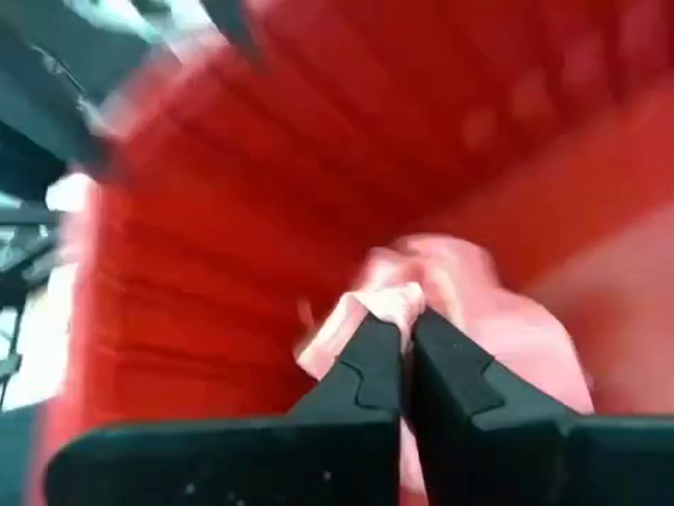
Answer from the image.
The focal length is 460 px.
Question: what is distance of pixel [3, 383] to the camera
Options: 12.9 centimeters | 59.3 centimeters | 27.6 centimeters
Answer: 59.3 centimeters

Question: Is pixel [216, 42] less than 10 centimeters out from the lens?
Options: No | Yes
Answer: No

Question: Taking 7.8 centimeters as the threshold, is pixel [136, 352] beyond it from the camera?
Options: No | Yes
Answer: Yes

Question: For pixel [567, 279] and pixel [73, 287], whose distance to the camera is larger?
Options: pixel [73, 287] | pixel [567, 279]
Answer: pixel [567, 279]

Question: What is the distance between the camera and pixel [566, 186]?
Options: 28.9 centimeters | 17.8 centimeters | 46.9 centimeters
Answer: 28.9 centimeters

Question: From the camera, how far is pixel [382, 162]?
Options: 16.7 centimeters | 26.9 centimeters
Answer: 26.9 centimeters

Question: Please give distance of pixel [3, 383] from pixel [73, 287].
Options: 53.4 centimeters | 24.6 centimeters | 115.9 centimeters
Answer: 53.4 centimeters

